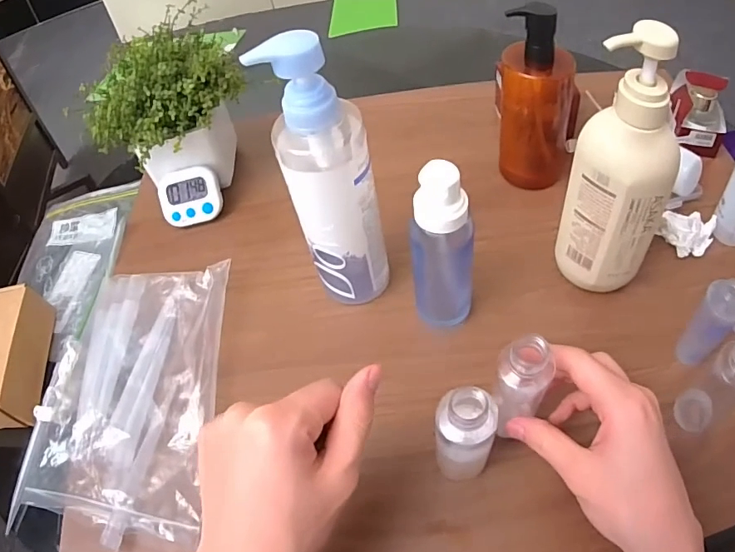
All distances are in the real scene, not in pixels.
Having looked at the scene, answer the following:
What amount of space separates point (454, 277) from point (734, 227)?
1.004 feet

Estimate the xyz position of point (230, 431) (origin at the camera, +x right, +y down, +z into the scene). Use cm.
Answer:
(-6.9, 7.9, 24.5)

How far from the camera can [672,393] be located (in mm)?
364

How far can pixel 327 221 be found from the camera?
36.9 cm

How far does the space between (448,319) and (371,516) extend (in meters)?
0.173

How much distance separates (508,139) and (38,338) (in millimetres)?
549

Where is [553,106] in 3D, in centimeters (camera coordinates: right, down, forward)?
(17.9, -15.8, 44.3)

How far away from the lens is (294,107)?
12.16 inches

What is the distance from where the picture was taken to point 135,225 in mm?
556

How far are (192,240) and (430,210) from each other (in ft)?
1.008

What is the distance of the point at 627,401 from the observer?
266 millimetres

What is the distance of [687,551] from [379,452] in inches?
9.61

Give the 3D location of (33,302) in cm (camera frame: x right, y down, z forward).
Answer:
(-37.6, 3.5, 48.8)

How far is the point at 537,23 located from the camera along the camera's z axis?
15.24 inches

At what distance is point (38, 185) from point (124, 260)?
4.311ft

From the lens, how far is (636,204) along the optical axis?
12.67 inches

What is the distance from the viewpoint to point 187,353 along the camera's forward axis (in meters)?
0.438

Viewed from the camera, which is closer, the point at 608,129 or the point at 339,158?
the point at 608,129

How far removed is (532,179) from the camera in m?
0.509
